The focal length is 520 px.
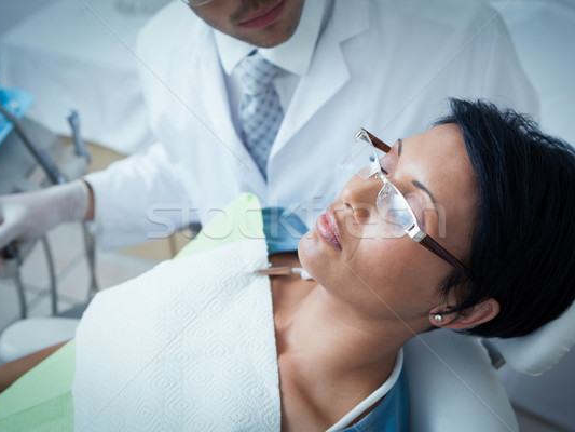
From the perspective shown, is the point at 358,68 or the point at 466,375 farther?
the point at 358,68

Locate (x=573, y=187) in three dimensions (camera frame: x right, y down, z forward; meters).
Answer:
(0.39, -0.04, 0.70)

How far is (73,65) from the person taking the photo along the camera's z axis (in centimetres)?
191

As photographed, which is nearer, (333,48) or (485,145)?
(485,145)

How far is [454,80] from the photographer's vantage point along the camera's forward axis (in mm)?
1053

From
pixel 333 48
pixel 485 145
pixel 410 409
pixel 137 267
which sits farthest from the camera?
pixel 137 267

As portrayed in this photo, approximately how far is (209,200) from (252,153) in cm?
20

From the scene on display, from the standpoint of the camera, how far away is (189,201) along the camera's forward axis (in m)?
1.31

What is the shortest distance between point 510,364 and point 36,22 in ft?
6.61

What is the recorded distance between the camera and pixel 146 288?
0.93 meters

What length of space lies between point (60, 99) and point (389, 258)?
1738 millimetres

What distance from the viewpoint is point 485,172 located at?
669 mm

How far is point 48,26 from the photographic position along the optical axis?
1.96 m

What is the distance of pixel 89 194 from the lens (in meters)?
1.22

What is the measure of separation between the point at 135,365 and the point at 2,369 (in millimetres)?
278

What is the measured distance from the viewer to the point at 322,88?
3.44 ft

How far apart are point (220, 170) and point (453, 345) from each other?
643 mm

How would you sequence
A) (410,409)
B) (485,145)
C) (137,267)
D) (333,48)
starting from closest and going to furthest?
(485,145)
(410,409)
(333,48)
(137,267)

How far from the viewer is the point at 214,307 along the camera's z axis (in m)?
0.92

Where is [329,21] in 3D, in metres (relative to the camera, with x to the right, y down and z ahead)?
(0.09, -0.40, 1.06)

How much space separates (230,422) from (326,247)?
0.30m

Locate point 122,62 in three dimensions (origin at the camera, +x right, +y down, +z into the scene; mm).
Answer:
(-582, -543, 1844)

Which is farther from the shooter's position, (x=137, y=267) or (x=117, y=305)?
(x=137, y=267)
